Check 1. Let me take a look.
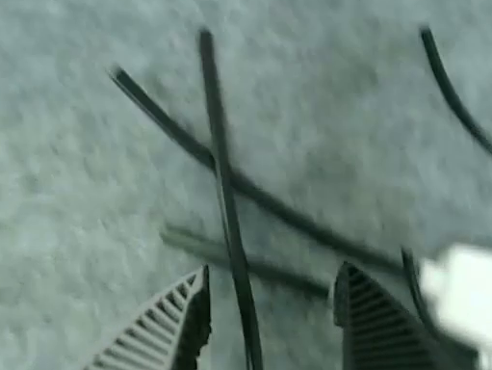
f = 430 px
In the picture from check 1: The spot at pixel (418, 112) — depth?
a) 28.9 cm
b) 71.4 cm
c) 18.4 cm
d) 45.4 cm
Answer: c
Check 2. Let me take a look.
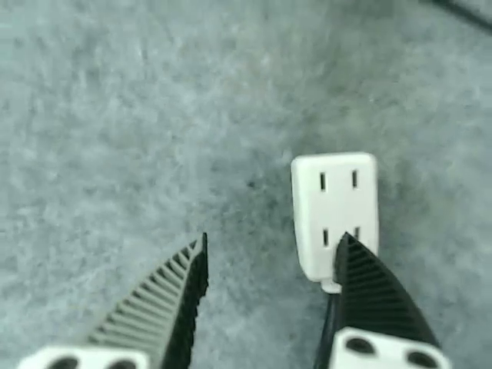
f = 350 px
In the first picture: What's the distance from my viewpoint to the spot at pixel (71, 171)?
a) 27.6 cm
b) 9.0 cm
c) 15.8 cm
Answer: c
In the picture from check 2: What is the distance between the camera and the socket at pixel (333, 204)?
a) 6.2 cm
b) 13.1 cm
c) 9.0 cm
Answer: b
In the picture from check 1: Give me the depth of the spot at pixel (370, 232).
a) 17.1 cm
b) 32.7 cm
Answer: a
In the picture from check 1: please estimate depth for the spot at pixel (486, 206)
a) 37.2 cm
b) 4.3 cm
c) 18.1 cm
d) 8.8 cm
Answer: c
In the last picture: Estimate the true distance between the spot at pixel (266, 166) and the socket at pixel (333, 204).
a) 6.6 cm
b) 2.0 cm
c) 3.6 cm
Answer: c
